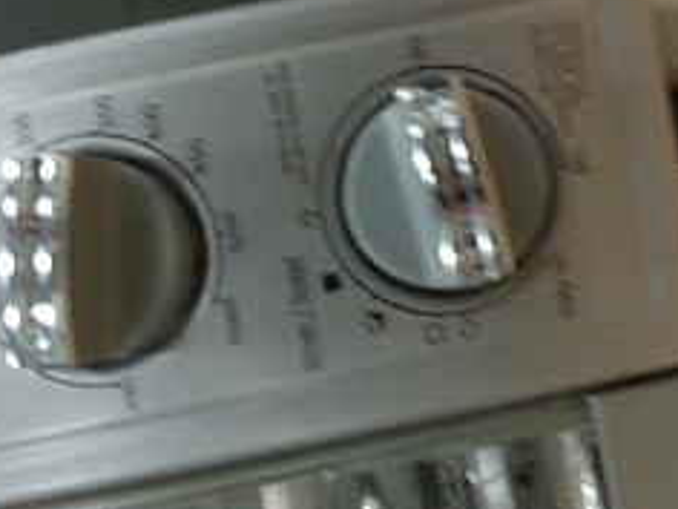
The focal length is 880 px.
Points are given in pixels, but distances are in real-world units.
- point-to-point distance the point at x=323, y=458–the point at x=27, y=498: 5.2cm
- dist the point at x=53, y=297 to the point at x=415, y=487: 7.2cm
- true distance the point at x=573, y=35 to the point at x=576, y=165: 2.3cm
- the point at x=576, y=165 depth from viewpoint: 15.3cm
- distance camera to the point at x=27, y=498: 16.0cm
